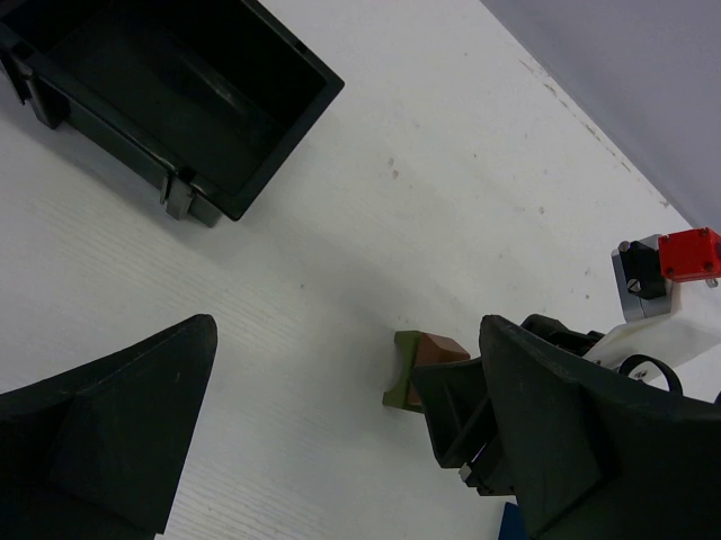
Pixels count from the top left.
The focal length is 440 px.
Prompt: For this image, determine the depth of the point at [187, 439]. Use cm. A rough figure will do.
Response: About 13 centimetres.

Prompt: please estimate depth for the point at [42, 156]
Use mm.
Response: About 264 millimetres.

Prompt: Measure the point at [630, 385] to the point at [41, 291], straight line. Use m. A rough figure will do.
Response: About 0.30 metres.

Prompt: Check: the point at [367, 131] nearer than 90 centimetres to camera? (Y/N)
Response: Y.

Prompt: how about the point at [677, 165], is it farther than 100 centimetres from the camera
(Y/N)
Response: N.

